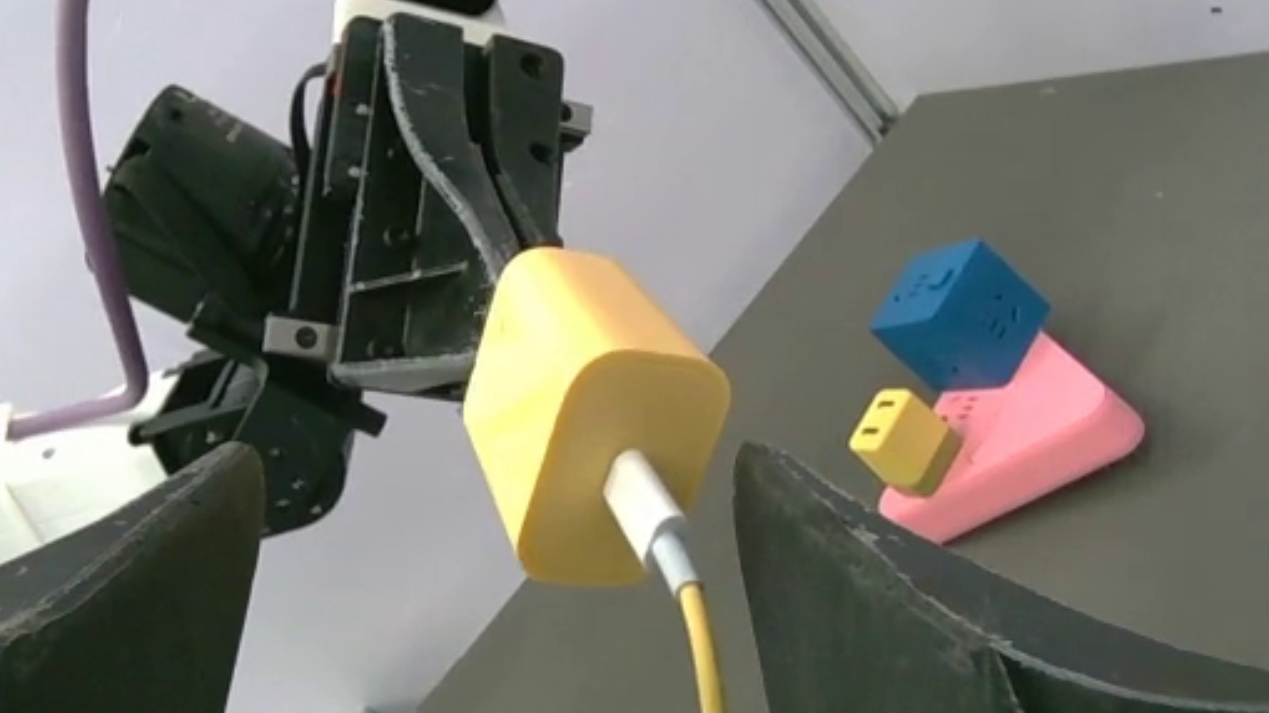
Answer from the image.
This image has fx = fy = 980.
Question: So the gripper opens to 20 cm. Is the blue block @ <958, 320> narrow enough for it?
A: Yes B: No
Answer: A

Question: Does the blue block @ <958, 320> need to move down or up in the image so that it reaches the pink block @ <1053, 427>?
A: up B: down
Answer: B

